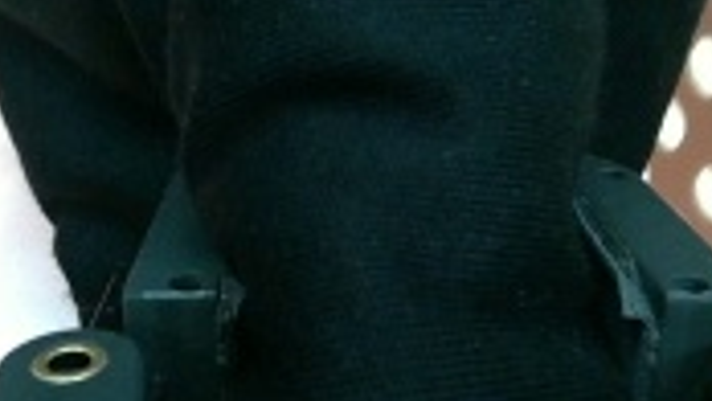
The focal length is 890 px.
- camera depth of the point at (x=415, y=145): 8 centimeters
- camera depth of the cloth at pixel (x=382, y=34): 8 centimeters
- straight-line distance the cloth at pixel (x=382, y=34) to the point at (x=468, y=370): 3 centimeters
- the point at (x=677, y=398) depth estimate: 8 centimeters
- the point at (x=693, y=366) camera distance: 8 centimeters
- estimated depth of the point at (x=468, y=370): 8 centimeters
